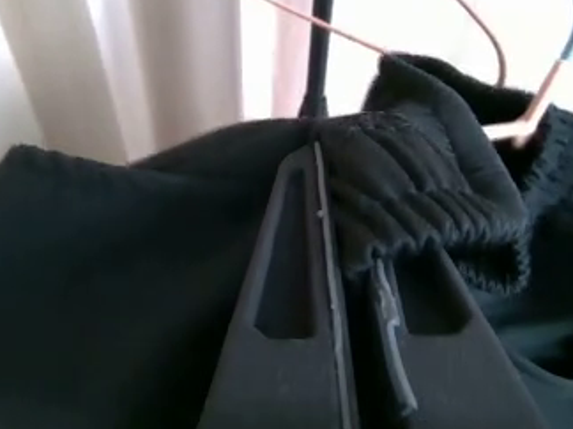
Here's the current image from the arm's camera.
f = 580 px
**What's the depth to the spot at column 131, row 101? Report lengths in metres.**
0.757 m

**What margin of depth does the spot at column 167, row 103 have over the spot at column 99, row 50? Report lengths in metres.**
0.163 m

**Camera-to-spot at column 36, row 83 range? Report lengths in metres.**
0.703 m

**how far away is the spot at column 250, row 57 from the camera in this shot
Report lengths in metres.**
0.806 m

